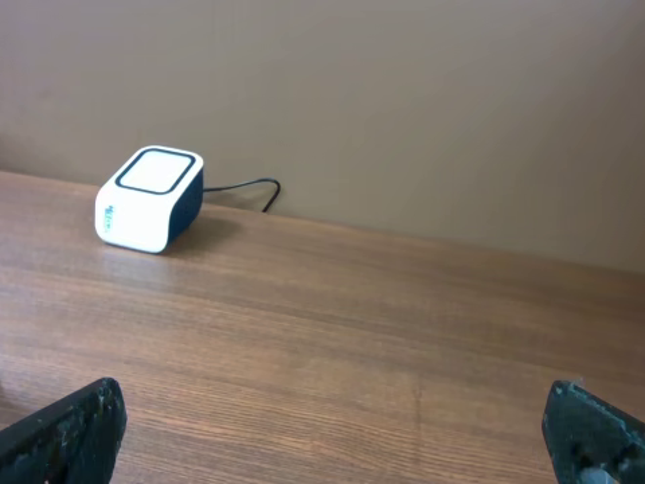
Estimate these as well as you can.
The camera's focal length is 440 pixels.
Distance from camera to the spot near (151, 199): does it exceed 250 millimetres? Return a boolean.
=> true
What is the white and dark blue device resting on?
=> A brown wooden surface
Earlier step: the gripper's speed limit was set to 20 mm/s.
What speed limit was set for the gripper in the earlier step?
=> The gripper's speed limit was set to 20 mm/s.
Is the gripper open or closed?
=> Open
At what distance from the camera does the spot at pixel (540, 442) appear? (in mm) No need to be exact.
=> about 321 millimetres
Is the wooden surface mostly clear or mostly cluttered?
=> Mostly clear
